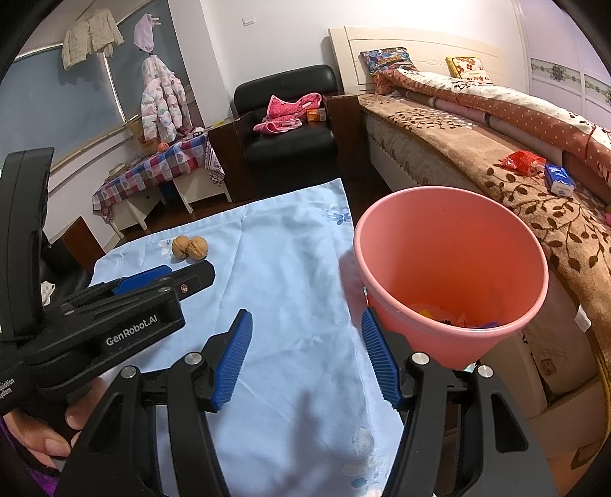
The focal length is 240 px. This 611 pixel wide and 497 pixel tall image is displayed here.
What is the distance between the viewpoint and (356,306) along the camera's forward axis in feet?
0.69

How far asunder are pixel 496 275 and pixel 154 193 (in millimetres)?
2371

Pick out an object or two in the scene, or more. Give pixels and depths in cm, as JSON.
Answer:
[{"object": "pink bucket", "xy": [451, 268], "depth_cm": 31.4}]

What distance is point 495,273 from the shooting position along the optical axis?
0.25m

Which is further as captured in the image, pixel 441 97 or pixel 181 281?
pixel 441 97

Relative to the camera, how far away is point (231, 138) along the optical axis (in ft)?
4.06

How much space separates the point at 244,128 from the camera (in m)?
1.33

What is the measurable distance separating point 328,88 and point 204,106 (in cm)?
104.4

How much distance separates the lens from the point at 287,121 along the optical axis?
1.36 m

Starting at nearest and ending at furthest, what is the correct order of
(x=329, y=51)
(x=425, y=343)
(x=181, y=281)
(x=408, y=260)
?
(x=181, y=281) → (x=425, y=343) → (x=408, y=260) → (x=329, y=51)

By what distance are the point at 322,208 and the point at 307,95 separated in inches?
58.09

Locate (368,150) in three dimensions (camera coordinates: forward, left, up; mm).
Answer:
(1289, -372, 610)

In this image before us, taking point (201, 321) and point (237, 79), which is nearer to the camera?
point (201, 321)

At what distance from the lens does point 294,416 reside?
5.93 inches

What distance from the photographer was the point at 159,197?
188.8cm

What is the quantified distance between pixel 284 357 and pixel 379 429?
0.339ft

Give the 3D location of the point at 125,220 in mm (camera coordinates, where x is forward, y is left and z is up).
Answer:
(1630, 1617, 279)

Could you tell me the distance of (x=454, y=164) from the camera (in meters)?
0.45
